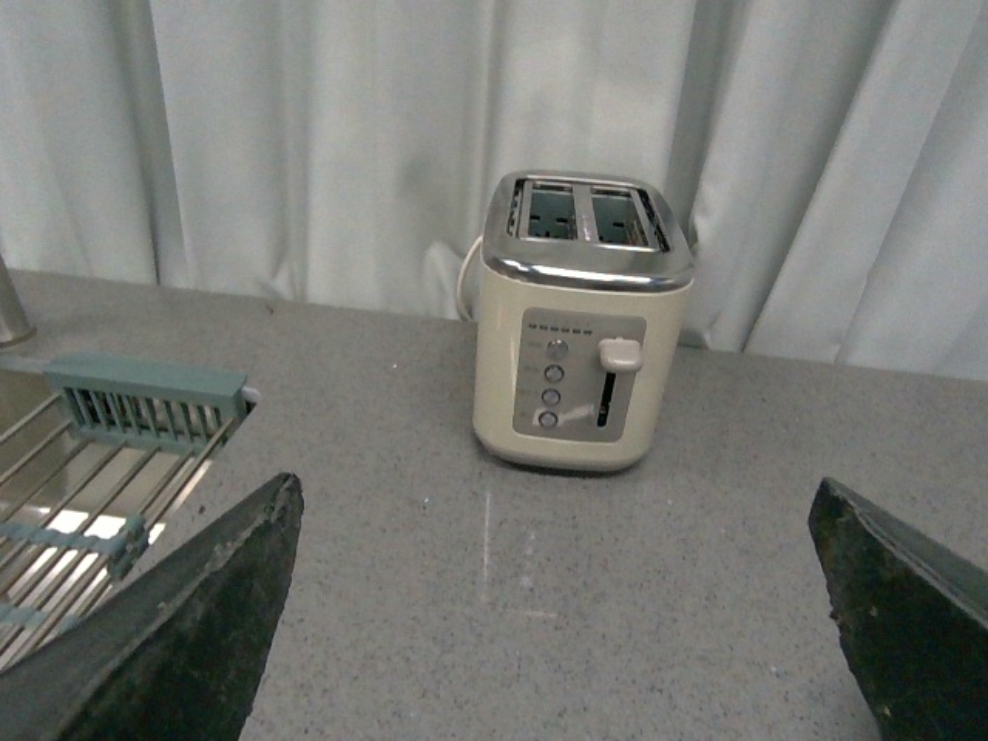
Prompt: When the grey-green slotted holder at pixel (139, 402) is moved to the cream toaster at pixel (584, 253), does it go right or left in the photo?
Response: right

Prompt: Can you confirm whether the cream toaster at pixel (584, 253) is wider than 10 centimetres? Answer yes or no.
Response: yes

Prompt: Relative to the metal dish rack at pixel (101, 462), is the cream toaster at pixel (584, 253) on the left or the right in the image?
Response: right

Prompt: Tell me whether the metal dish rack at pixel (101, 462) needs to go down or up in the image to reach the cream toaster at pixel (584, 253).
Response: up

Prompt: Vertically in the image, from the cream toaster at pixel (584, 253) to the grey-green slotted holder at pixel (139, 402): up or down?
Response: down

